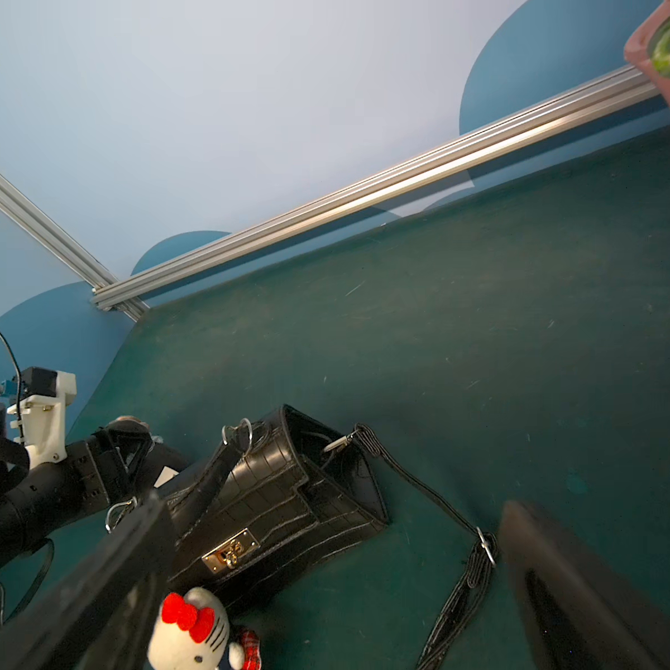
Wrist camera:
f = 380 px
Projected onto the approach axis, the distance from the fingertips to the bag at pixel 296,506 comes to 12.7 cm.
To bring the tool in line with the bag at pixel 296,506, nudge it left.
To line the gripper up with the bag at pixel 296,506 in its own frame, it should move 2.4 cm left and 14.9 cm down.
